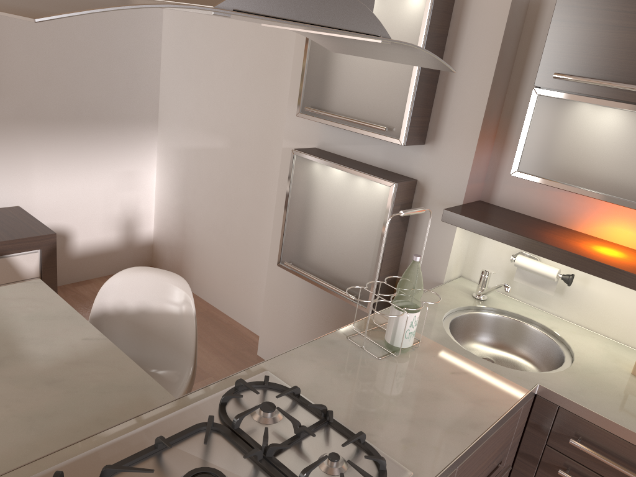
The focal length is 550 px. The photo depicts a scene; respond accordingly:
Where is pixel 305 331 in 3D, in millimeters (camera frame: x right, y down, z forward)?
(-65, 497, 2950)

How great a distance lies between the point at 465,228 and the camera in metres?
2.05

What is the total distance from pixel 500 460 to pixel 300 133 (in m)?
1.74

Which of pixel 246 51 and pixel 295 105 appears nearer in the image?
pixel 295 105

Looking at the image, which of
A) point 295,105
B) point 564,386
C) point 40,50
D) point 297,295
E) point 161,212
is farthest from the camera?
point 161,212

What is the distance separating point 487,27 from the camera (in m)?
2.03

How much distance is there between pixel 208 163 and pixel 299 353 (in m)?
2.15

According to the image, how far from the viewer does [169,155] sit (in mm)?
3815

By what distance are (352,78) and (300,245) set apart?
2.68 feet

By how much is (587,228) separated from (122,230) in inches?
120

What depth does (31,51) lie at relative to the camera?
311 cm

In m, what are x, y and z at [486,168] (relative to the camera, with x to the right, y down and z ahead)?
(0.69, -0.29, 2.26)

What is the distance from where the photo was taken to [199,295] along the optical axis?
385 centimetres

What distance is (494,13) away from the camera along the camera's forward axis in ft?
6.57

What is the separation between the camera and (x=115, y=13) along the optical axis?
338 centimetres

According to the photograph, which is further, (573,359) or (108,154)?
(108,154)

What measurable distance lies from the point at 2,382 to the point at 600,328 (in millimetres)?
2026

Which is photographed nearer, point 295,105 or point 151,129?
point 295,105

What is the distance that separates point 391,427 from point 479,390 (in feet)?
1.18

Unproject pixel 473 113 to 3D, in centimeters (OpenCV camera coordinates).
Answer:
(60, -48, 212)

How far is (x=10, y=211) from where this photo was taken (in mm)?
3204

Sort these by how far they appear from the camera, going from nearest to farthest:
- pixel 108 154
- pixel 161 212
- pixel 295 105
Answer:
pixel 295 105 → pixel 108 154 → pixel 161 212

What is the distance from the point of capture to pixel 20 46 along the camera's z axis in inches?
120
